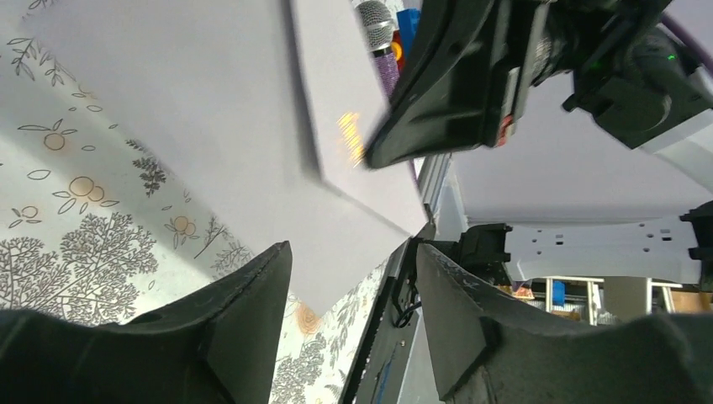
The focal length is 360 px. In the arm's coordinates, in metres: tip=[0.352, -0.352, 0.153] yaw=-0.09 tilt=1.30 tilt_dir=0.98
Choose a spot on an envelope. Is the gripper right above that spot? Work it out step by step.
Envelope: at (236, 82)
Spot straight below the gripper: (154, 251)
Error right in the image ≈ -0.035 m (measured in the arm's xy plane; from this camera angle, the point appears right of the landing spot)
Error up in the image ≈ 0.066 m
Image right, in the arm's axes = (cos(yaw), sin(yaw)) = (cos(-0.09), sin(-0.09)) = (0.996, -0.090)
Image up, in the arm's axes = (-sin(yaw), cos(yaw)) = (0.090, 0.996)
Move = error right · image right + error up · image up = -0.035 · (0.996, -0.090) + 0.066 · (0.090, 0.996) = (-0.029, 0.069) m
Goal = tip + move = (0.352, -0.352) + (-0.029, 0.069) = (0.323, -0.283) m
Length of the move = √((-0.029)² + 0.069²) = 0.075 m
Lined up (within 0.02 m)? 0.075 ≥ 0.02, so no
